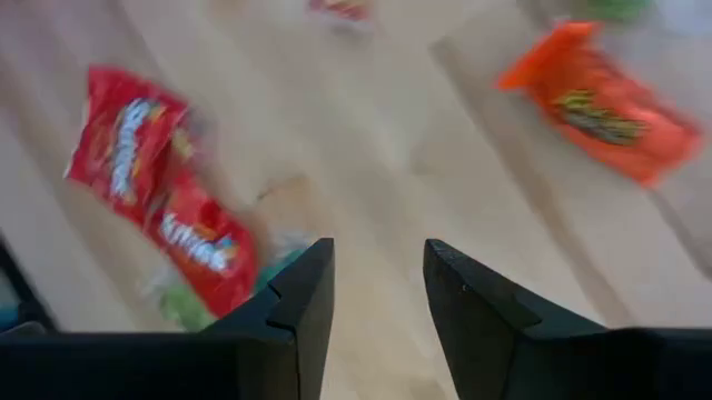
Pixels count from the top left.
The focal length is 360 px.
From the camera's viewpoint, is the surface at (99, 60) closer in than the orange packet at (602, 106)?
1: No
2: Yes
1
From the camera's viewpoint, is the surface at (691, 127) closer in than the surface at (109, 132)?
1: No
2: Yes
2
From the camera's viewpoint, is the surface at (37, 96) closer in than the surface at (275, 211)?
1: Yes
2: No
2
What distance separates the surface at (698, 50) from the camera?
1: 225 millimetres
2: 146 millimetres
2
